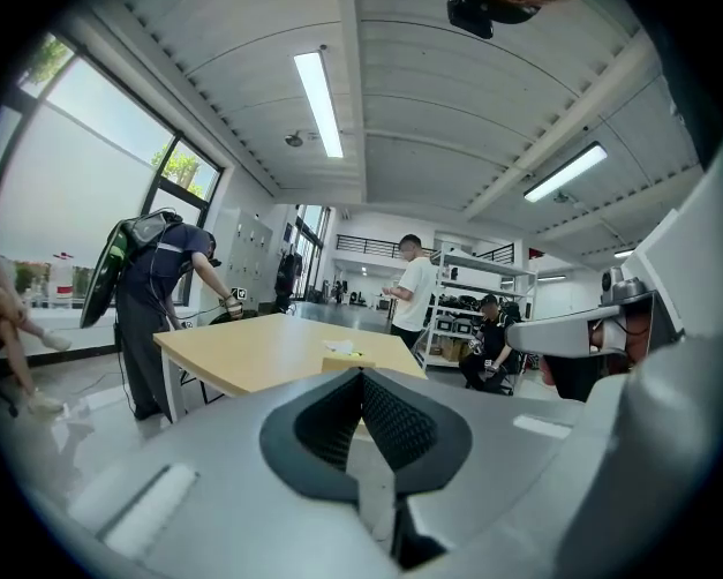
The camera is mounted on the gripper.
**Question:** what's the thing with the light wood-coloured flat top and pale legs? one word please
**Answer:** table

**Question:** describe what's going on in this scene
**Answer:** it's a bright indoor workspace with big windows on the left, ceiling lights and a shelving unit toward the back. one person with a large pack on their back is bending over beside a table, another in a white top is standing, and someone in dark clothes is seated near the shelves. a dark, textured gripper is up close at the front.

**Question:** So how far away from us is the table near column 257, row 343 in this picture?
**Answer:** 0.65 metres.

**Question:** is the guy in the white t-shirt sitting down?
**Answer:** no, he's standing

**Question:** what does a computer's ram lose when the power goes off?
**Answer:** the data stored in it

